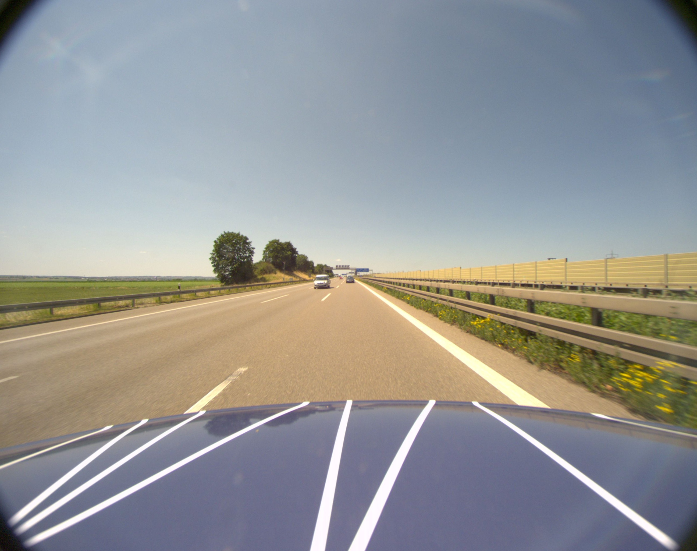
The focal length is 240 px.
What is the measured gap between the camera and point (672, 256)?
21.3 metres

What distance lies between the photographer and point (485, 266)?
1999 inches

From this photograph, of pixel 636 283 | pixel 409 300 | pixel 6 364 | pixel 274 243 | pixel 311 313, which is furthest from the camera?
pixel 274 243

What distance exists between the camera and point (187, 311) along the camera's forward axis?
13148mm

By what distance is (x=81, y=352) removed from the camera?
19.9 feet

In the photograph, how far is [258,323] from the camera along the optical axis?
29.9 feet

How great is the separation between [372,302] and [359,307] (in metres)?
2.50

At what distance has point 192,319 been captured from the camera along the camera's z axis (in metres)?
10.5

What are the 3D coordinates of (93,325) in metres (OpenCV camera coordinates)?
(-10.19, 1.88, 9.75)

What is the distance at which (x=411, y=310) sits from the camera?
1090 cm

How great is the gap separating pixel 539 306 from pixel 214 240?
63.7m

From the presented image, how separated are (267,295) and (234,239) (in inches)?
1594

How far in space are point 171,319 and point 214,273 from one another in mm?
52408

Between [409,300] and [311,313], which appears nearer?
[311,313]

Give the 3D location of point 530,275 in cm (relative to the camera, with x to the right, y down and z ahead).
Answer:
(2813, -43, 3800)

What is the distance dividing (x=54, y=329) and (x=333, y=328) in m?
10.5

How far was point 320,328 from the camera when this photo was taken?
25.8 ft

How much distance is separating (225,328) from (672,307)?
10.8m

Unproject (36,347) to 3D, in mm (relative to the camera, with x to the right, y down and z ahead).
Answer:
(-8559, 1883, 6688)

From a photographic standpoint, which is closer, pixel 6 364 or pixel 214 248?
pixel 6 364

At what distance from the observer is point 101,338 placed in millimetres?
7361

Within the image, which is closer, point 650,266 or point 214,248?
point 650,266

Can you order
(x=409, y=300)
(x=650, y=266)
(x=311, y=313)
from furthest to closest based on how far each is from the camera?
(x=650, y=266), (x=409, y=300), (x=311, y=313)
